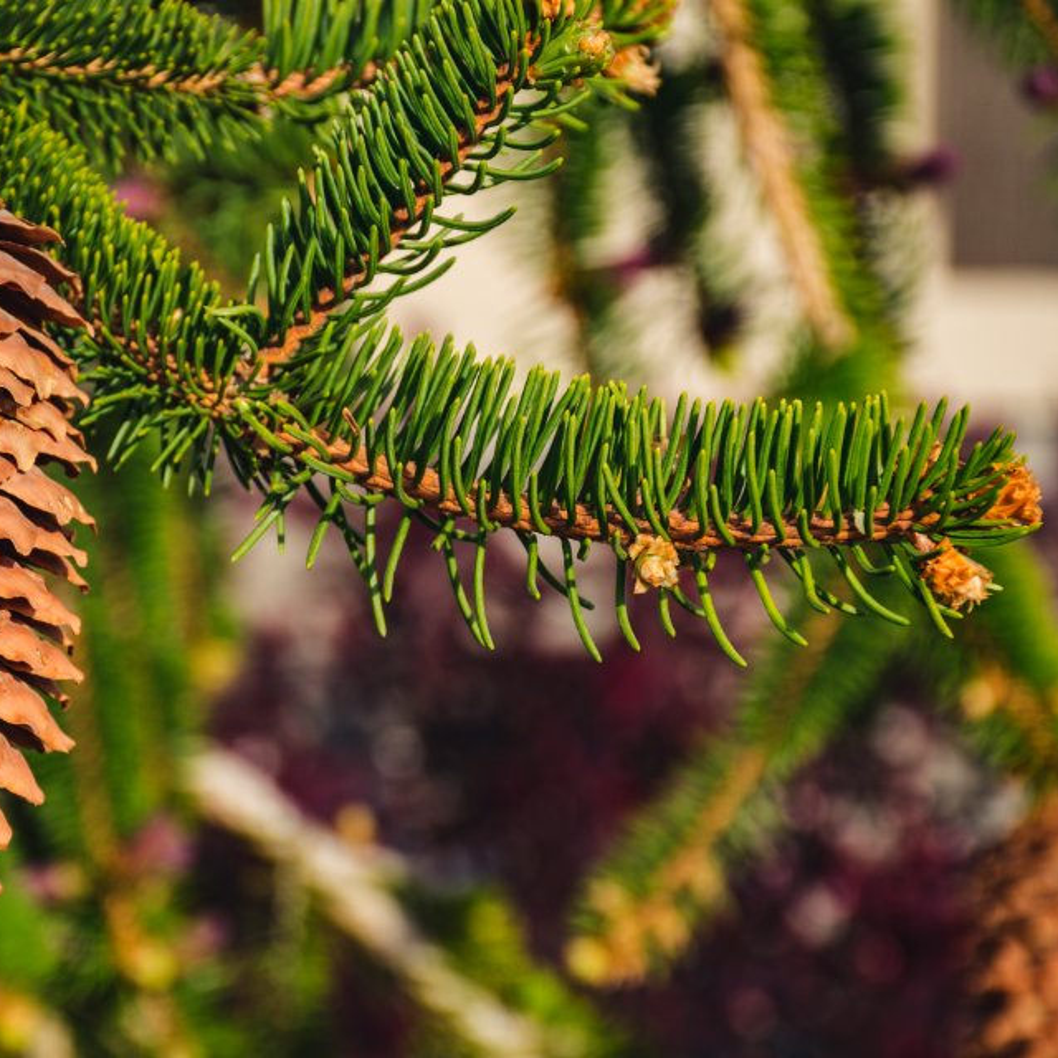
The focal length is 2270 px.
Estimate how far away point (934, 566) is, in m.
0.300
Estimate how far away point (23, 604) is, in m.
0.309
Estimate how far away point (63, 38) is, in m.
0.346
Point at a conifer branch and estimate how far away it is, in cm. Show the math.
Position in the image: (595, 519)
Endpoints: (263, 450), (938, 524)
Size in the image = sqrt((938 - 263)^2 + (524 - 450)^2) = 679 px
Actual size ≈ 9.2 cm
Depth = focal length * actual size / size in the image = 2270 * 9.2 / 679 = 30.8 cm
